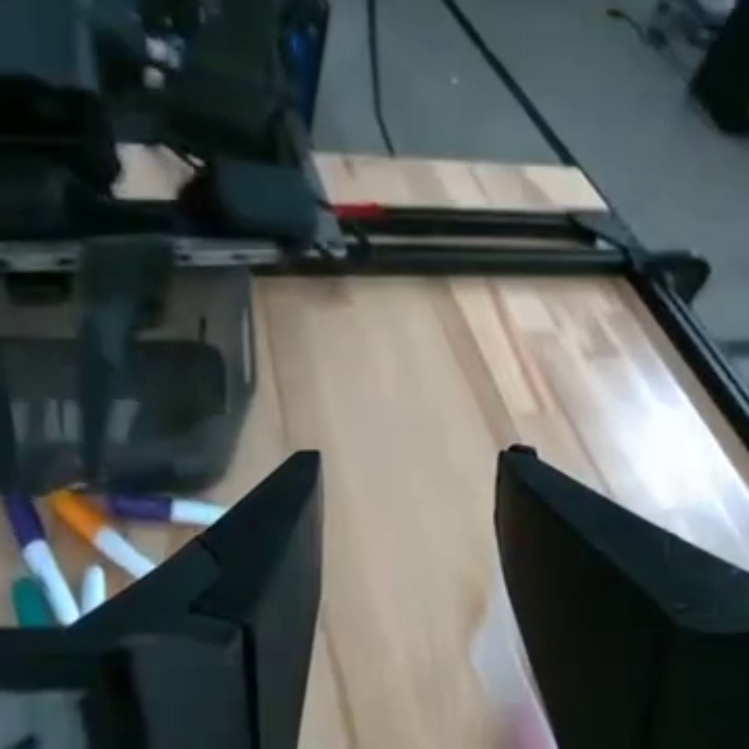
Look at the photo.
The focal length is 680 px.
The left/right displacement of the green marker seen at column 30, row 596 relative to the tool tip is 17 cm left.
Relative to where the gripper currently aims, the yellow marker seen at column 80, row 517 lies 16 cm left and 15 cm down.
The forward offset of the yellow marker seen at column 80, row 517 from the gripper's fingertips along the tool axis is 22 cm.
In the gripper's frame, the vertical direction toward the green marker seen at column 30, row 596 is down.
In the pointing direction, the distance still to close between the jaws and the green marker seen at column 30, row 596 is 18 cm.
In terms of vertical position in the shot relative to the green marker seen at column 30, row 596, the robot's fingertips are further up.
